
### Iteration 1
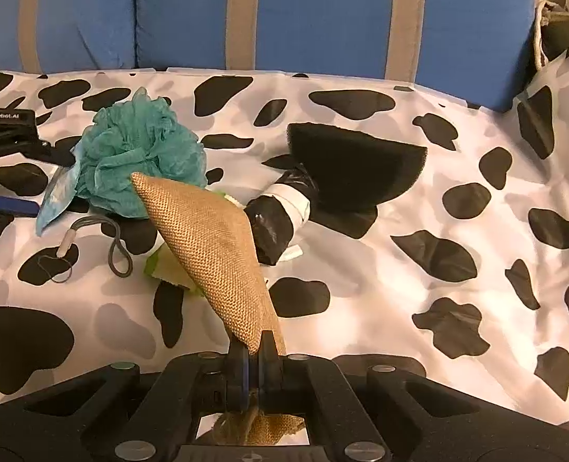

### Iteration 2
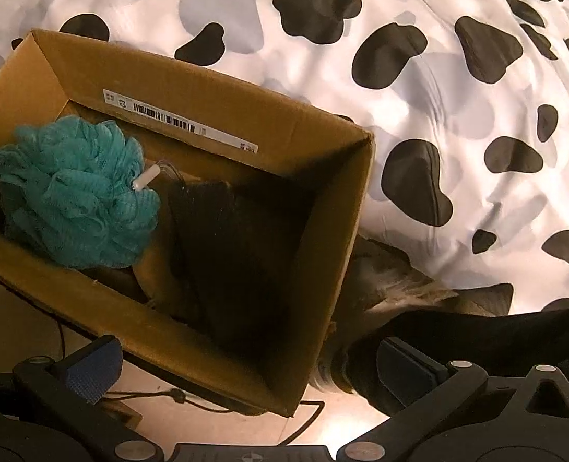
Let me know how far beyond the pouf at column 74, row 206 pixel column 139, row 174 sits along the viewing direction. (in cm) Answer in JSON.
{"value_cm": 5.6}

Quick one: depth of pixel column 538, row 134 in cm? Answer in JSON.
{"value_cm": 28.2}

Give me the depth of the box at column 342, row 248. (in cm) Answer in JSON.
{"value_cm": 20.3}

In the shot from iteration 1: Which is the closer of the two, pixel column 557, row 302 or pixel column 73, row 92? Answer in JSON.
{"value": "pixel column 557, row 302"}

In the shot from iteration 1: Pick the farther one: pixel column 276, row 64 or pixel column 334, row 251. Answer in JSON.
{"value": "pixel column 276, row 64"}

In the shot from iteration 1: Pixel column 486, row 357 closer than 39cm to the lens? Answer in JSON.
{"value": true}

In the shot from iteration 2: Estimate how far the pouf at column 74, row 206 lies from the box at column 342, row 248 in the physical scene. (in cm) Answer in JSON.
{"value_cm": 16.6}

